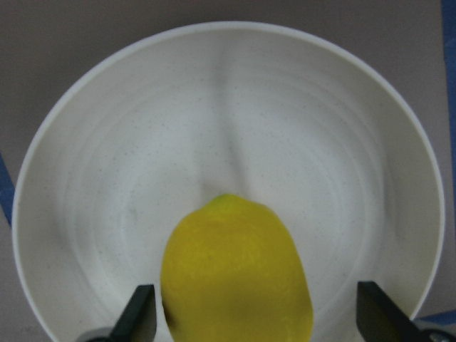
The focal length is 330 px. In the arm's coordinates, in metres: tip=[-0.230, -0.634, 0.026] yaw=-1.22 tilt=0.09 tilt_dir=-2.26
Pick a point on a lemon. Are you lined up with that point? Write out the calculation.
Lemon: pixel (233, 279)
Spot straight below the gripper: (253, 290)
Gap right in the picture ~ -0.011 m
Gap up in the picture ~ 0.025 m
Picture right, in the arm's axes = (cos(yaw), sin(yaw)) = (cos(-1.22), sin(-1.22)) = (0.344, -0.939)
Picture up, in the arm's axes = (-sin(yaw), cos(yaw)) = (0.939, 0.344)
Move = gap right * picture right + gap up * picture up = -0.011 * (0.344, -0.939) + 0.025 * (0.939, 0.344) = (0.020, 0.019) m
Target = tip + move = (-0.230, -0.634) + (0.020, 0.019) = (-0.210, -0.615) m
Length of the move = sqrt(0.020**2 + 0.019**2) = 0.028 m
Lined up (within 0.02 m)? 0.028 >= 0.02, so no
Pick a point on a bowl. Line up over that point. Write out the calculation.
Bowl: pixel (260, 112)
Spot straight below the gripper: (253, 290)
Gap right in the picture ~ 0.006 m
Gap up in the picture ~ 0.085 m
Picture right, in the arm's axes = (cos(yaw), sin(yaw)) = (cos(-1.22), sin(-1.22)) = (0.344, -0.939)
Picture up, in the arm's axes = (-sin(yaw), cos(yaw)) = (0.939, 0.344)
Move = gap right * picture right + gap up * picture up = 0.006 * (0.344, -0.939) + 0.085 * (0.939, 0.344) = (0.082, 0.024) m
Target = tip + move = (-0.230, -0.634) + (0.082, 0.024) = (-0.148, -0.610) m
Length of the move = sqrt(0.082**2 + 0.024**2) = 0.085 m
Lined up before moving (within 0.02 m)? 0.085 >= 0.02, so no
